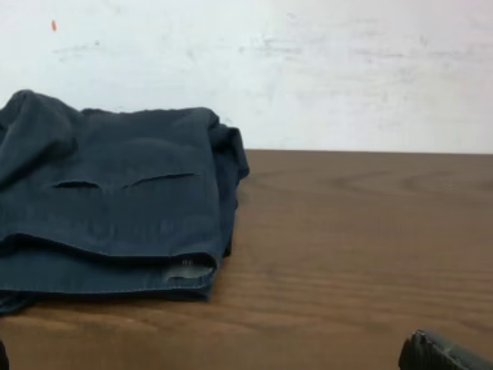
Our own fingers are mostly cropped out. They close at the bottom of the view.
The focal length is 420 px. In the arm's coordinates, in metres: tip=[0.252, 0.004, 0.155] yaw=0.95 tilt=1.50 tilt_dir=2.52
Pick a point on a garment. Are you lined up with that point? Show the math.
Garment: pixel (80, 208)
Where the gripper would land if lowered vertically: below the image
Gap right in the image ≈ -0.088 m
Gap up in the image ≈ 0.198 m
Image right, in the arm's axes = (cos(yaw), sin(yaw)) = (cos(0.95), sin(0.95)) = (0.582, 0.813)
Image up, in the arm's axes = (-sin(yaw), cos(yaw)) = (-0.813, 0.582)
Move = gap right × image right + gap up × image up = -0.088 × (0.582, 0.813) + 0.198 × (-0.813, 0.582) = (-0.212, 0.044) m
Goal = tip + move = (0.252, 0.004) + (-0.212, 0.044) = (0.040, 0.048) m
Length of the move = √((-0.212)² + 0.044²) = 0.217 m
Lined up (within 0.02 m)? 0.217 ≥ 0.02, so no
